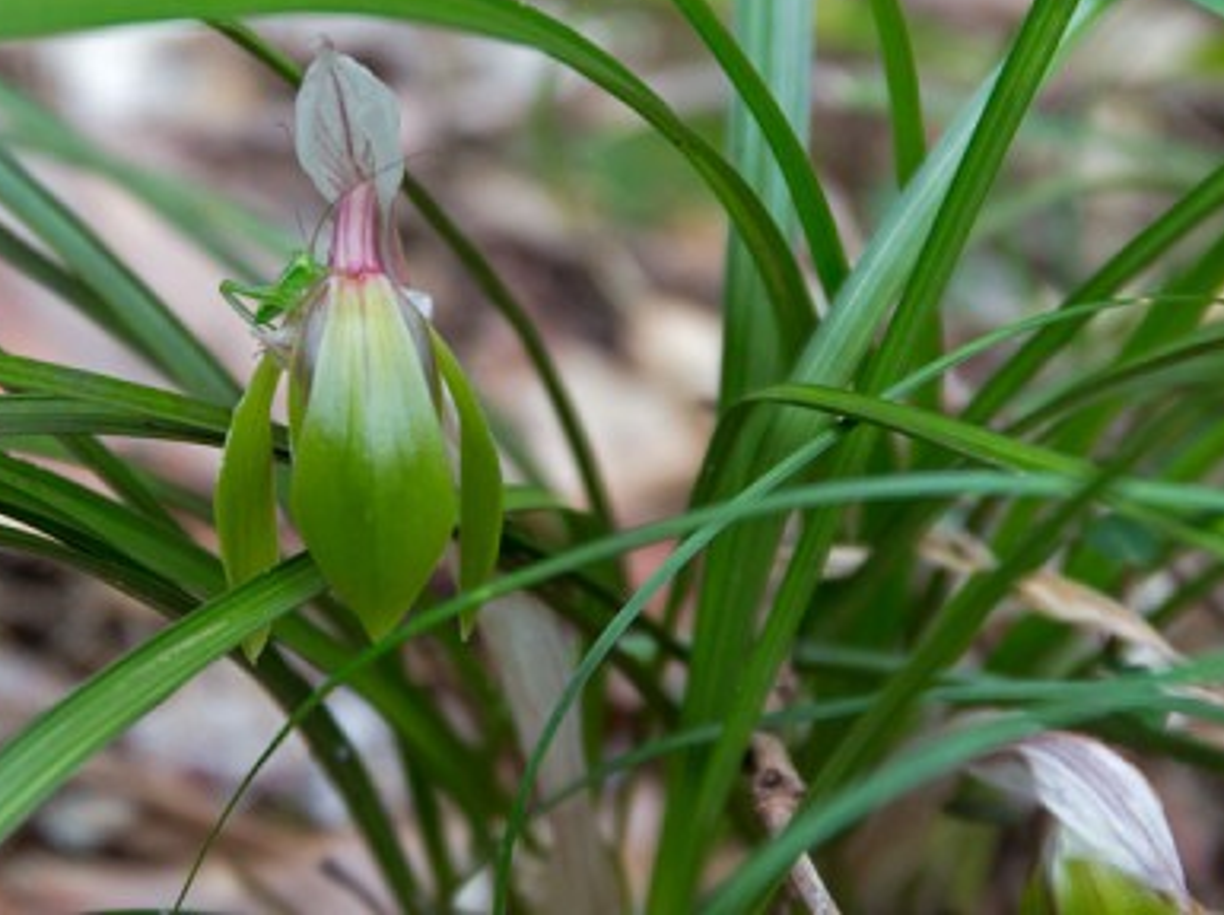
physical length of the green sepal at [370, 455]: 0.032 metres
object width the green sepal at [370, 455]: 0.014 metres
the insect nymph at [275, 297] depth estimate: 0.296 metres
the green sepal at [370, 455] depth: 0.284 metres
